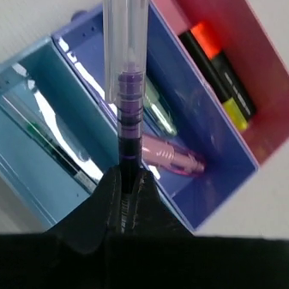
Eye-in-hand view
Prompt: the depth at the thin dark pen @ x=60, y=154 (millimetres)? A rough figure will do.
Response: approximately 274 mm

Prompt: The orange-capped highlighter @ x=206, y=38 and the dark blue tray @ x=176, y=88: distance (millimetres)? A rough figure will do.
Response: approximately 66 mm

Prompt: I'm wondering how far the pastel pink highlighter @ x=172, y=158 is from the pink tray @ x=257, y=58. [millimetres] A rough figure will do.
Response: approximately 114 mm

